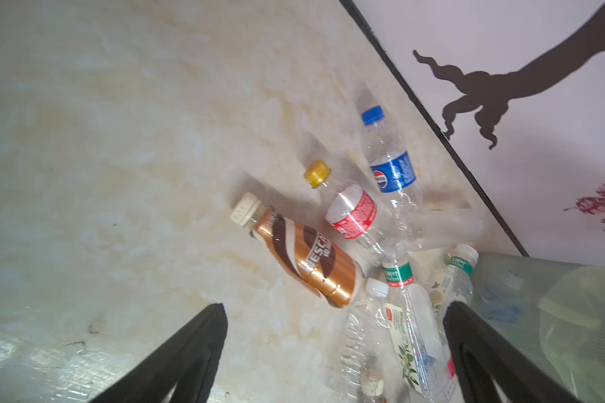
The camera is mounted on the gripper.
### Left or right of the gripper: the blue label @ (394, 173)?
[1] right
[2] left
1

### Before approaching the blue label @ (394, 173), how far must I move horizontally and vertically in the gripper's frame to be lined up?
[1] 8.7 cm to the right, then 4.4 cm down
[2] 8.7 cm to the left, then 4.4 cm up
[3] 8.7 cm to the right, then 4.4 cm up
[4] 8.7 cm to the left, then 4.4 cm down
1

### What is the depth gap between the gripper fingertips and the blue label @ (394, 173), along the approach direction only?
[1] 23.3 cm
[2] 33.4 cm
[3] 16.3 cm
1

